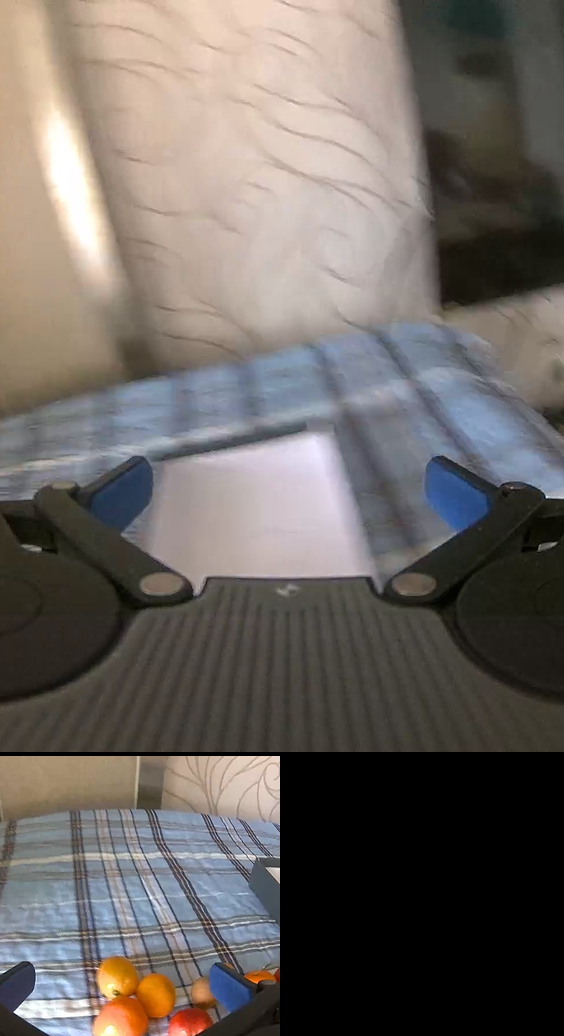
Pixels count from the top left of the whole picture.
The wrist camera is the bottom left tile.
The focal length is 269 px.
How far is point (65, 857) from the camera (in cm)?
35.3
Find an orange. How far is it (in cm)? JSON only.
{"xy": [155, 994], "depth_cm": 18.3}
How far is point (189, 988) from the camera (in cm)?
21.4
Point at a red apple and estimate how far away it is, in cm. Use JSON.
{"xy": [189, 1023], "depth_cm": 16.0}
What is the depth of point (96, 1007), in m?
0.20
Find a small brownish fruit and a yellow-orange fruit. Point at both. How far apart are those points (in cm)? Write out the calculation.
Small brownish fruit: at (202, 992), depth ≈ 19.2 cm
Yellow-orange fruit: at (117, 976), depth ≈ 19.0 cm
Difference across the image ≈ 6.6 cm
Depth difference = 19.2 − 19.0 = 0.2 cm
Total distance = √(difference across the image² + depth difference²) = √(6.6² + 0.2²) = 6.6 cm
